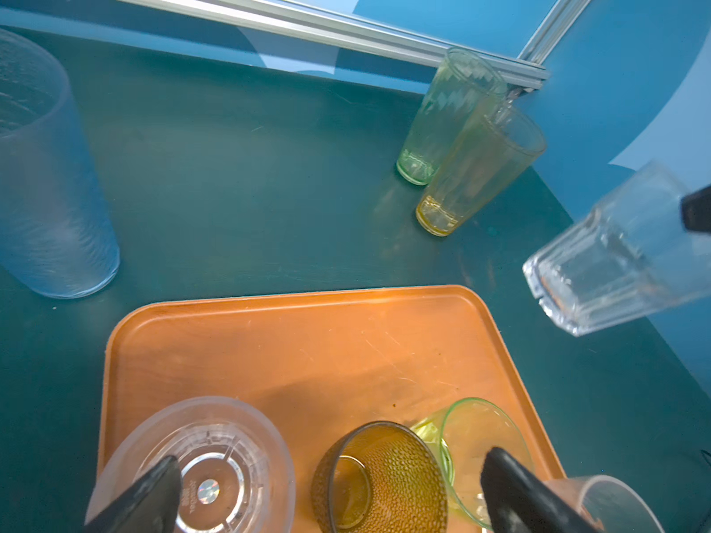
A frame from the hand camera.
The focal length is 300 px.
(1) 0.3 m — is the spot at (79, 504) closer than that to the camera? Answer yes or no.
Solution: Yes
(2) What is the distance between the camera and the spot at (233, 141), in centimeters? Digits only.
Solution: 36.2
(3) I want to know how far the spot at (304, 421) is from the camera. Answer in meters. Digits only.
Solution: 0.228
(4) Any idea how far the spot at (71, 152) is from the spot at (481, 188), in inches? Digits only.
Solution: 14.1
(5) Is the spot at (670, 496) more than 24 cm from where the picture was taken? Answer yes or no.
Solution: Yes
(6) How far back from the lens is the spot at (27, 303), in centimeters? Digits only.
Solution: 19.5
